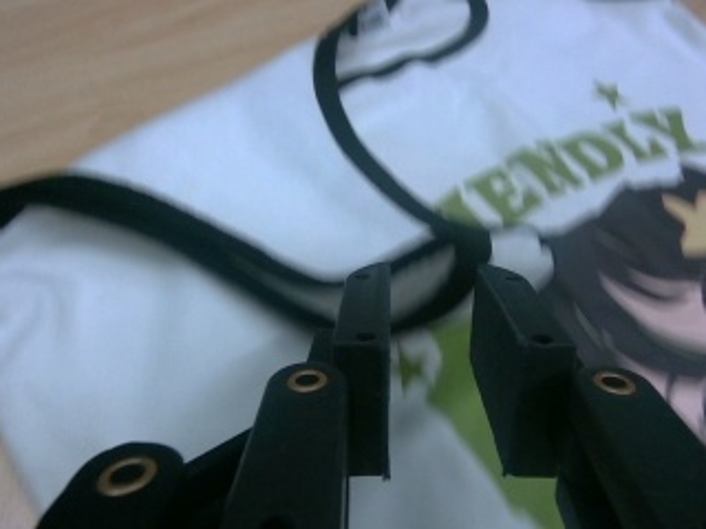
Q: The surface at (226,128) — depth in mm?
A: 183 millimetres.
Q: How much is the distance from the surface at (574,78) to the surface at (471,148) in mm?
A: 78 millimetres.
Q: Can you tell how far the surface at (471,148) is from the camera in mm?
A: 183 millimetres.
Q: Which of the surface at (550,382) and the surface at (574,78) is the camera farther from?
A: The surface at (574,78).
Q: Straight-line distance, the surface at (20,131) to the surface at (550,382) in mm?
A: 205 millimetres.
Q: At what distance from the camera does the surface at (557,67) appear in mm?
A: 219 millimetres.
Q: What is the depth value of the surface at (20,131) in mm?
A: 188 millimetres.
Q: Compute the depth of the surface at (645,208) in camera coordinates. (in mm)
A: 168 millimetres.
